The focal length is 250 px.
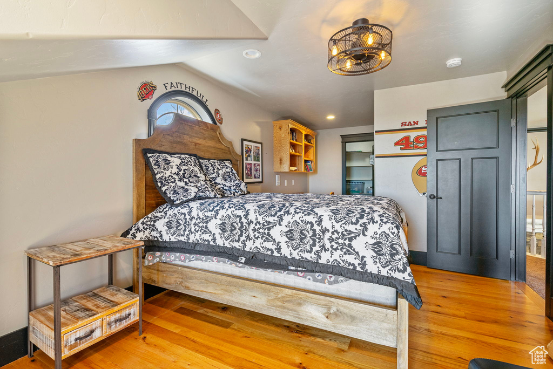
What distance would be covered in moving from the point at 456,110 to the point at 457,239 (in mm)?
1580

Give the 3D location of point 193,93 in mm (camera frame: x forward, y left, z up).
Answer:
(2961, 999, 1096)

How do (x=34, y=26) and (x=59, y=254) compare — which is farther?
(x=59, y=254)

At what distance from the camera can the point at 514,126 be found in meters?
2.78

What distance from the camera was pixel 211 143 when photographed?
314 cm

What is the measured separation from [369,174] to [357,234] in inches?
211

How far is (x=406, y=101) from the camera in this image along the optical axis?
346 centimetres

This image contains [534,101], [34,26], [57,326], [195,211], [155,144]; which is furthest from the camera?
[534,101]

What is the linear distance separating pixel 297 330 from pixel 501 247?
2.65m

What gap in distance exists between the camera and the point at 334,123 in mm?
5629

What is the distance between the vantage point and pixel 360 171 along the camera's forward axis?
6492 millimetres

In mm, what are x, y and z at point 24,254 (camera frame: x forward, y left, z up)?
(1588, 1622, -449)

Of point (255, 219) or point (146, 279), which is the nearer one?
point (255, 219)

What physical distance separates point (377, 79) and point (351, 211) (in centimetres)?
237

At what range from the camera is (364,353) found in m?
1.58

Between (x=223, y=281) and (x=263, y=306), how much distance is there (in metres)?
0.36

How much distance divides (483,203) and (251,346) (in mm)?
3024

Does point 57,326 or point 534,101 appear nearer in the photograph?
point 57,326

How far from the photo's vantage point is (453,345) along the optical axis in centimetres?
163

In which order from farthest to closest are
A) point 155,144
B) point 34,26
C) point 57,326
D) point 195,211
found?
1. point 155,144
2. point 195,211
3. point 57,326
4. point 34,26

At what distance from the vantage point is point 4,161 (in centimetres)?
150

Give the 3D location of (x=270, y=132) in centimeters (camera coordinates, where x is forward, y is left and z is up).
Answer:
(468, 12, 99)

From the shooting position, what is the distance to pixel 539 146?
4.50 metres
